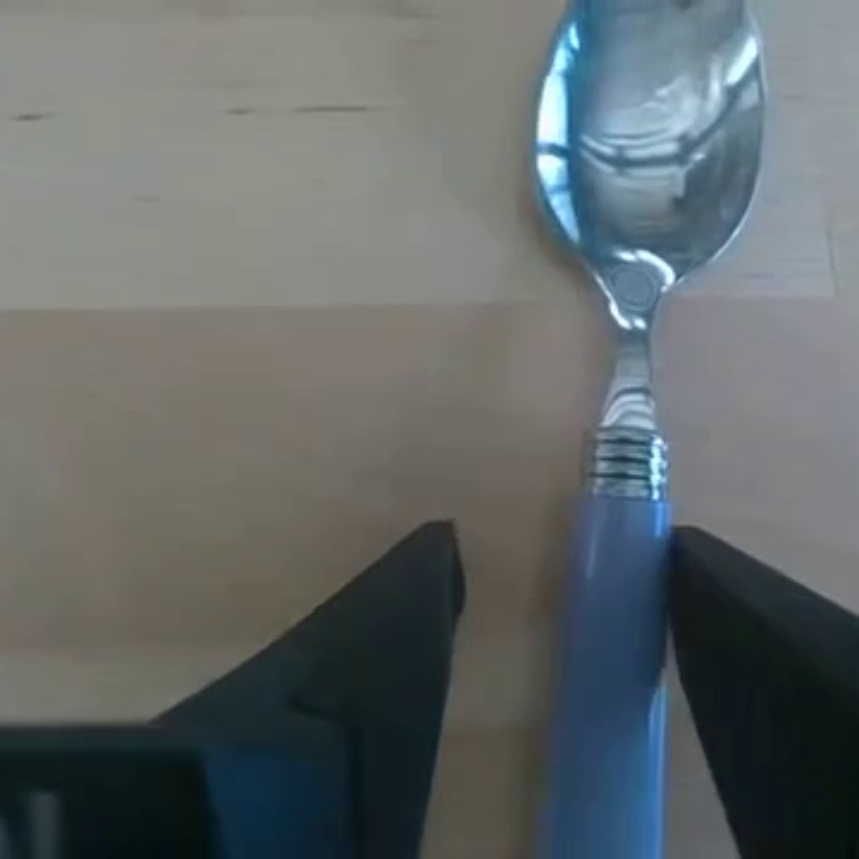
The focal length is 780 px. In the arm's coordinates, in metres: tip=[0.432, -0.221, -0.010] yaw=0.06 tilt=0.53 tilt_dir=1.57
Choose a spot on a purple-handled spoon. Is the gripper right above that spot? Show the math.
Purple-handled spoon: pixel (635, 285)
Where the gripper would land: (576, 560)
Offset right in the picture ≈ 0.007 m
Offset up in the picture ≈ 0.039 m
Picture right, in the arm's axes = (cos(yaw), sin(yaw)) = (cos(0.06), sin(0.06)) = (0.998, 0.060)
Picture up, in the arm's axes = (-sin(yaw), cos(yaw)) = (-0.060, 0.998)
Move = offset right × picture right + offset up × picture up = 0.007 × (0.998, 0.060) + 0.039 × (-0.060, 0.998) = (0.005, 0.039) m
Goal = tip + move = (0.432, -0.221) + (0.005, 0.039) = (0.437, -0.182) m
Distance to move = √(0.005² + 0.039²) = 0.039 m
Lined up (within 0.02 m)? 0.039 ≥ 0.02, so no
